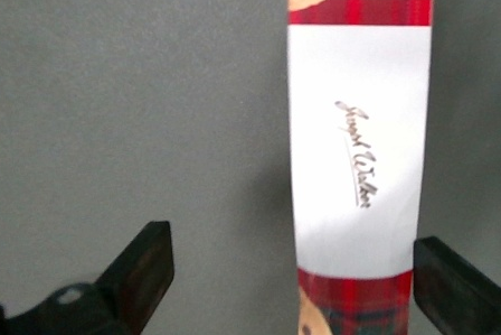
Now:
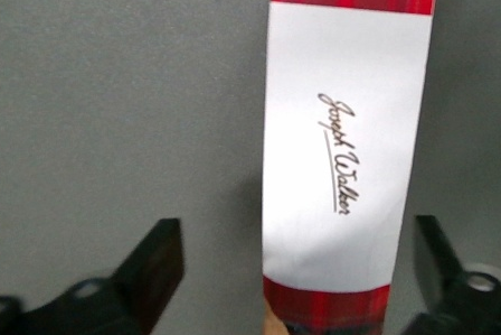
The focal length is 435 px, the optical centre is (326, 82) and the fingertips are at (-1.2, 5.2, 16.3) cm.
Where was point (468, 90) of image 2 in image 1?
[475, 91]
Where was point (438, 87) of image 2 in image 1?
[447, 91]
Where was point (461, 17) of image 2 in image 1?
[462, 24]
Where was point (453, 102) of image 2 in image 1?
[462, 103]
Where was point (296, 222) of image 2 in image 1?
[323, 217]
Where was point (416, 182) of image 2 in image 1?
[433, 178]
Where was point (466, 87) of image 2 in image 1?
[474, 89]
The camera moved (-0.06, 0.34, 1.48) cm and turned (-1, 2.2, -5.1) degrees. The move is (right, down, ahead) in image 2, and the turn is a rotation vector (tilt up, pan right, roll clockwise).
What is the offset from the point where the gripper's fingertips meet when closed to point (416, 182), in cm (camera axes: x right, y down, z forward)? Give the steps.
In image 1: (433, 178)
Lens distortion: small
Without the rotation = (433, 178) rotated by (1, -2.2, 5.1) degrees = (407, 178)
Parallax in x = 407 - 416 = -9 px, too small to triangulate
Estimated depth ~ 19.9 cm
Right of the camera = (x - centre x) * depth / focal length = (416 - 326) * 19.9 / 435 = 4.1 cm
Down from the camera = (y - centre y) * depth / focal length = (182 - 82) * 19.9 / 435 = 4.6 cm
From the fingertips = (right, down, depth) - fingertips = (4.1, 4.6, 19.9) - (-1.2, 5.2, 16.3) = (5.3, -0.6, 3.6) cm
Is that point where the fingertips would close? no
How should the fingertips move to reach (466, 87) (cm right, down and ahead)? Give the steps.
In image 1: (474, 89)
Lens distortion: small, but the parallax is too slight for a reliable depth
Estimated depth ~ 19.0 cm
Right of the camera = (x - centre x) * depth / focal length = (466 - 326) * 19.0 / 435 = 6.1 cm
Down from the camera = (y - centre y) * depth / focal length = (87 - 82) * 19.0 / 435 = 0.2 cm
From the fingertips = (right, down, depth) - fingertips = (6.1, 0.2, 19.0) - (-1.2, 5.2, 16.3) = (7.3, -5.0, 2.7) cm
Is that point where the fingertips would close? no
